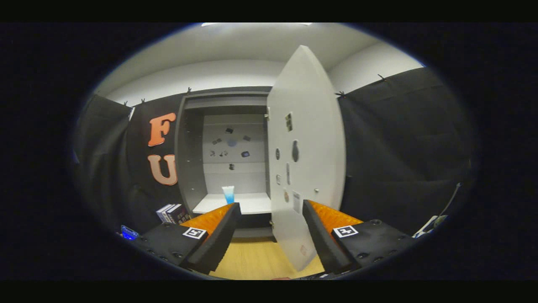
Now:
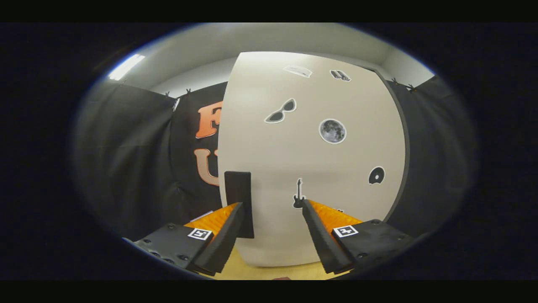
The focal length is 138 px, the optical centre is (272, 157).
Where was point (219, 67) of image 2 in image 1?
[169, 77]
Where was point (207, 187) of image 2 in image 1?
[160, 187]
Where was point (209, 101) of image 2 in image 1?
[159, 112]
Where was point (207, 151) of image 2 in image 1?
[158, 157]
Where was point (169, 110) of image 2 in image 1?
[125, 120]
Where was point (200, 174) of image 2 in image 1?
[154, 176]
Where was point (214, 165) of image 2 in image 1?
[165, 168]
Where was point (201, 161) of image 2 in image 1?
[154, 165]
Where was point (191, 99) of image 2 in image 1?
[145, 109]
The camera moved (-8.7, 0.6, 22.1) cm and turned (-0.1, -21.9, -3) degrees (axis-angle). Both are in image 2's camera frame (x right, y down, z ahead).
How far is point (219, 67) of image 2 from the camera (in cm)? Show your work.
Same point in image 1: (169, 77)
Lens distortion: too large to triangulate
Depth ≈ 140.9 cm
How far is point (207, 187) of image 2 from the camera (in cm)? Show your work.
Same point in image 1: (160, 187)
Lens distortion: too large to triangulate
Depth ≈ 92.9 cm
